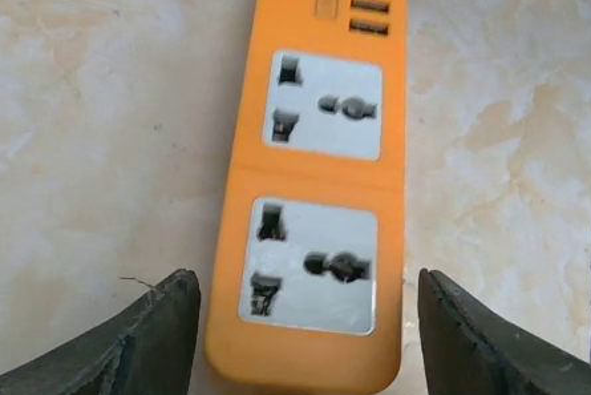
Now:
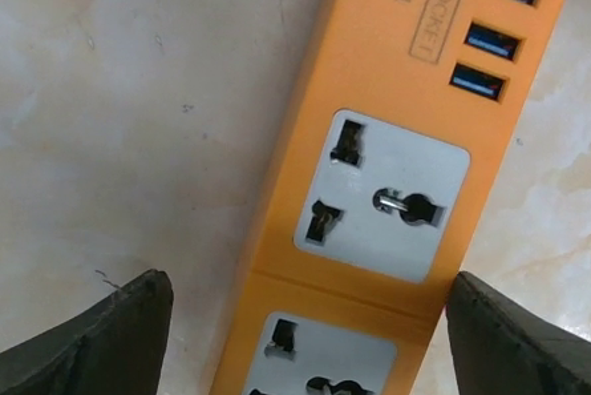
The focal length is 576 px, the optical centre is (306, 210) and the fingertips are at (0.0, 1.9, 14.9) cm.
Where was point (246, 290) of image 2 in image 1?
[229, 185]
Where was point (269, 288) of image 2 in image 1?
[250, 178]
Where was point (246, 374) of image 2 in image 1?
[243, 259]
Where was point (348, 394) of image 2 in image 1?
[346, 267]
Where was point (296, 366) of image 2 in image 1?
[290, 244]
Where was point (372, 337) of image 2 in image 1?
[352, 209]
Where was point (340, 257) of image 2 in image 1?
[304, 148]
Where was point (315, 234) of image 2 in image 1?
[280, 137]
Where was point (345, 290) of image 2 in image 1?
[316, 173]
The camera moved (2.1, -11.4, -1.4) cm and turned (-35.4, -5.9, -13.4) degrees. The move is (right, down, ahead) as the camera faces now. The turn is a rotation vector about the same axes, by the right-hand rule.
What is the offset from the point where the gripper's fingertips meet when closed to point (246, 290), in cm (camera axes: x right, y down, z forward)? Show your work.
Match in image 1: (229, 185)
Lens distortion: small
With the camera's turn undone = (229, 185) rotated by (35.4, 5.9, 13.4) degrees = (338, -249)
Parallax in y = -249 − 290 = -539 px
Pixels from centre = -249 − 210 = -459 px
Depth = (focal length × move down − pixels from centre × move ahead) ÷ parallax = (576 × (-11.4) − (-459) × (-1.4)) ÷ (-539) = (-6566.4 − 642.6) ÷ (-539) = -7209 ÷ (-539) = 13.4 cm
Right of the camera = (x − centre x) × depth ÷ focal length = (246 − 306) × 13.4 ÷ 576 = -1.4 cm
Down from the camera = (y − centre y) × depth ÷ focal length = (290 − 210) × 13.4 ÷ 576 = 1.9 cm
Offset = (right, down, depth) − fingertips = (-1.4, 1.9, 13.4) − (0.0, 1.9, 14.9) = (-1.4, 0.0, -1.5) cm
If I closed now, would that point be between the fingertips? maybe
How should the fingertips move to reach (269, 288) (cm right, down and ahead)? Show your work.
Match in image 1: (250, 178)
Lens distortion: small
With the camera's turn undone = (250, 178) rotated by (35.4, 5.9, 13.4) degrees = (366, -254)
Parallax in y = -254 − 288 = -542 px
Pixels from centre = -254 − 210 = -464 px
Depth = (focal length × move down − pixels from centre × move ahead) ÷ parallax = (576 × (-11.4) − (-464) × (-1.4)) ÷ (-542) = (-6566.4 − 649.6) ÷ (-542) = -7216 ÷ (-542) = 13.3 cm
Right of the camera = (x − centre x) × depth ÷ focal length = (269 − 306) × 13.3 ÷ 576 = -0.9 cm
Down from the camera = (y − centre y) × depth ÷ focal length = (288 − 210) × 13.3 ÷ 576 = 1.8 cm
Offset = (right, down, depth) − fingertips = (-0.9, 1.8, 13.3) − (0.0, 1.9, 14.9) = (-0.9, -0.1, -1.6) cm
If I closed now, would that point be between the fingertips? maybe
